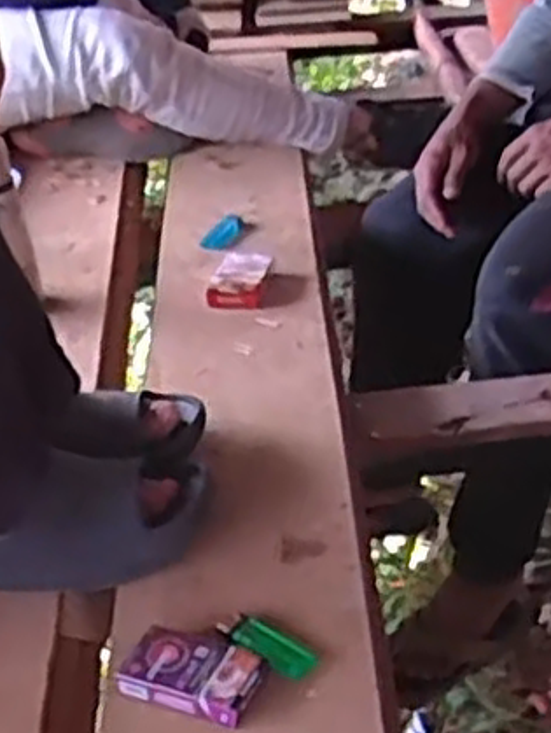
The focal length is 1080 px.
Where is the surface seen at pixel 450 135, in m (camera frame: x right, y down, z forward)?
(0.206, -0.269, 1.260)

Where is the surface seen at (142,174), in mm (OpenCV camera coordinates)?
(-178, -262, 1526)

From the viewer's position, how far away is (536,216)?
3.850ft

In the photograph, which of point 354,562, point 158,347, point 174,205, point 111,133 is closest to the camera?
point 354,562

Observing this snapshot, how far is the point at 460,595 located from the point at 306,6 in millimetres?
1364

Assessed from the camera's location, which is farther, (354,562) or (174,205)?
(174,205)

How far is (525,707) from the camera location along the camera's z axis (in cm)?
188.3

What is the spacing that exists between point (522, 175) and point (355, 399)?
35.9cm

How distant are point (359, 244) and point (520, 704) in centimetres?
94.1

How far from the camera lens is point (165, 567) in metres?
0.867

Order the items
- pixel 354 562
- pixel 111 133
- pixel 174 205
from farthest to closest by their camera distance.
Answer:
pixel 111 133 → pixel 174 205 → pixel 354 562

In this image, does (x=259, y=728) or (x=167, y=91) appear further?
(x=167, y=91)

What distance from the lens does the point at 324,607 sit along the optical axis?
81.5 centimetres

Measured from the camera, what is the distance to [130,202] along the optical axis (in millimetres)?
1483

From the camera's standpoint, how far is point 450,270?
1.445 meters

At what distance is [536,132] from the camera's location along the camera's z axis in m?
1.216

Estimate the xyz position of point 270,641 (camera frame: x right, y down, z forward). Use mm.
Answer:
(-3, 196, 767)

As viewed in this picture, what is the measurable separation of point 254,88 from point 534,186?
1.607 feet

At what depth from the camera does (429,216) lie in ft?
4.246

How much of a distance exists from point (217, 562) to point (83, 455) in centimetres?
14.1

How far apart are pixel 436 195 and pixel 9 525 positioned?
26.28 inches

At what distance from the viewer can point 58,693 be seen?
0.781 meters

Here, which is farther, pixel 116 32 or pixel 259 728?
pixel 116 32
